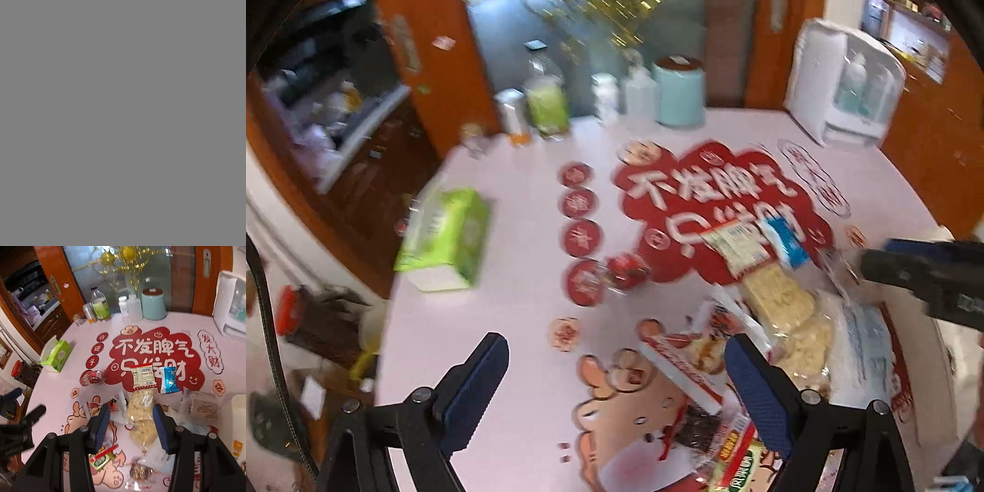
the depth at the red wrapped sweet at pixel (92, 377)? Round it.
34cm
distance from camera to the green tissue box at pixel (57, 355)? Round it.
42cm
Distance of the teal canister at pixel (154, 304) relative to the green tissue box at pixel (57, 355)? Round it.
45cm
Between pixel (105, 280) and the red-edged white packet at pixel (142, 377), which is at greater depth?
pixel (105, 280)
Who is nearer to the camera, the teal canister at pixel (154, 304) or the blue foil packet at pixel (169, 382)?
the blue foil packet
